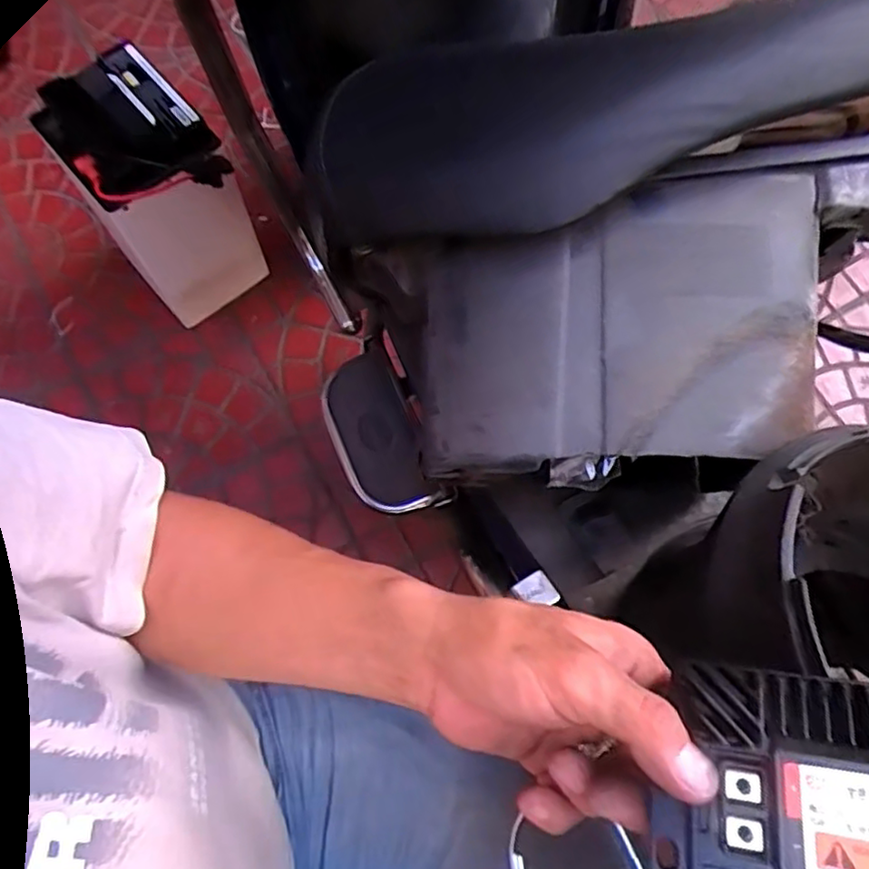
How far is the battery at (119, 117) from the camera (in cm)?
76.0
